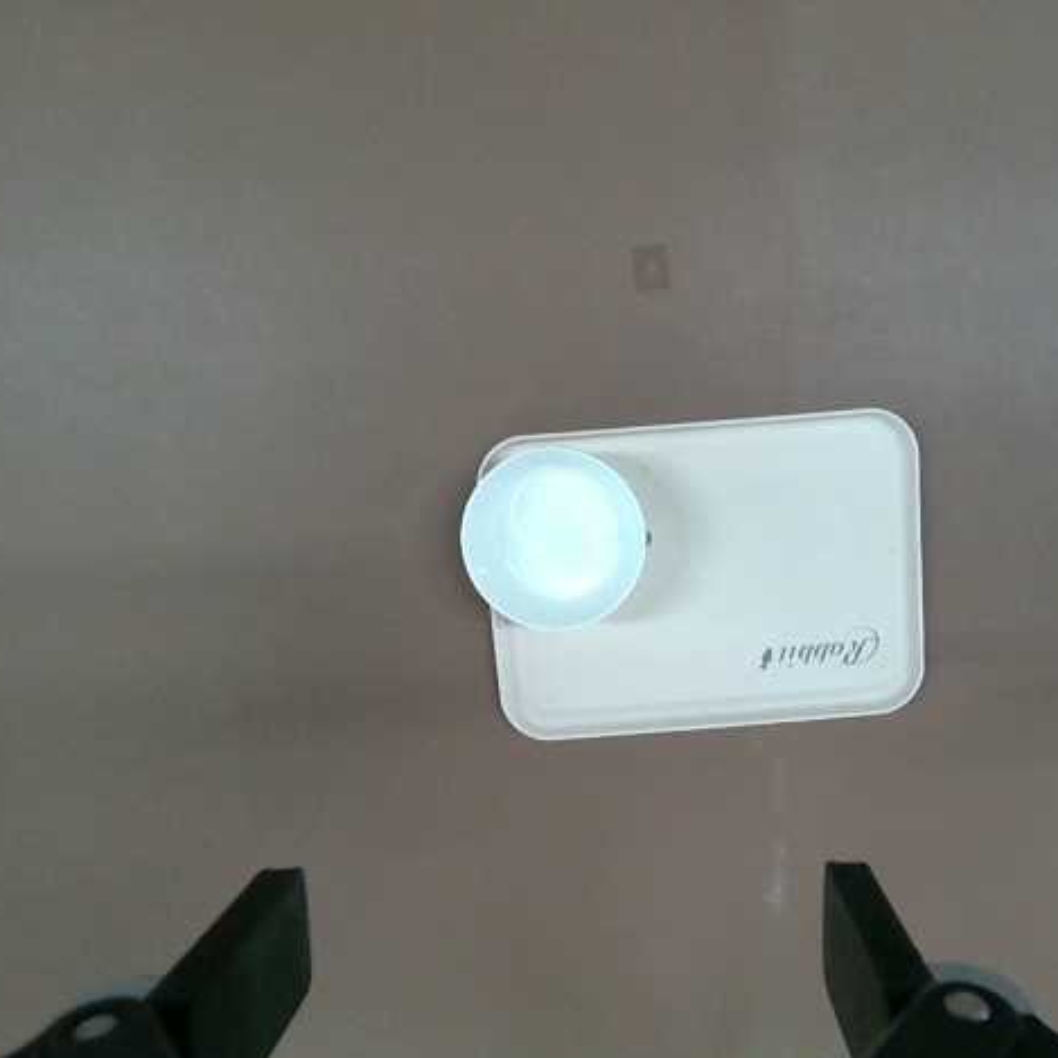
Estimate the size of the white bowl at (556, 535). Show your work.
Real size: about 12.0 cm
Opposite edges: (461, 538), (646, 538)
Apparent size = 646 - 461 = 185 px
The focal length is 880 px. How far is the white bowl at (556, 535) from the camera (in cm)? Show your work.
Distance = focal length * real size / apparent size = 880 * 12.0 / 185 = 57.1 cm
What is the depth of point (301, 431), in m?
0.603
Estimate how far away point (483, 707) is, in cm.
63.6
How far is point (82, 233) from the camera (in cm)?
58.1
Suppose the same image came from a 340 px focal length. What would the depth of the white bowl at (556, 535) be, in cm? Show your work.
Distance = focal length * real size / apparent size = 340 * 12.0 / 185 = 22.1 cm
